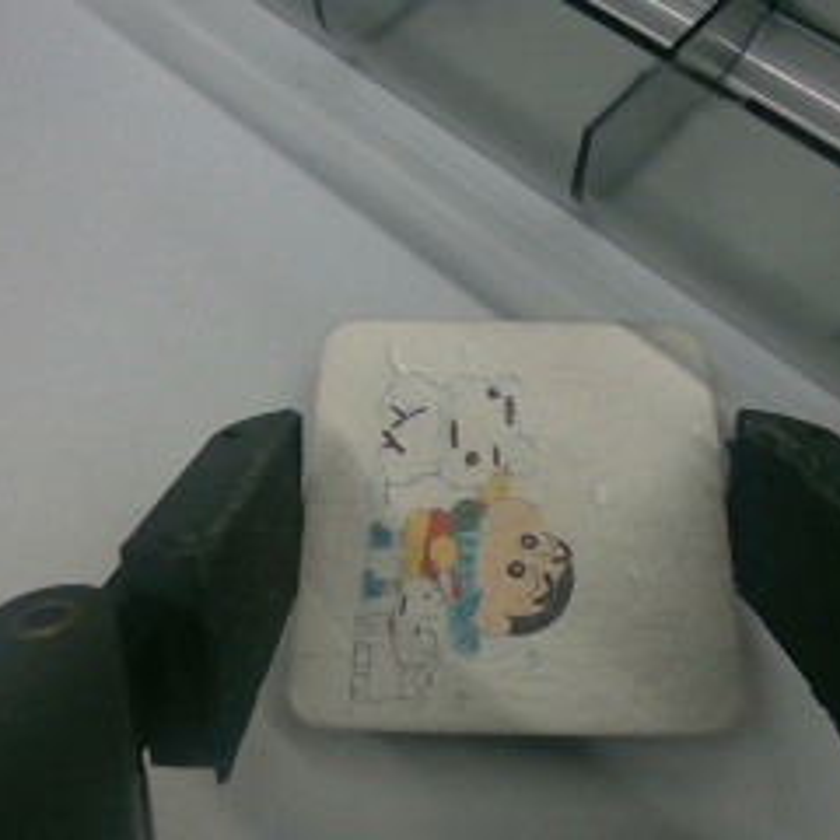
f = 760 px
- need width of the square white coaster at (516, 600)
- 4.9 cm
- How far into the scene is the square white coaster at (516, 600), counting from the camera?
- 8.6 cm
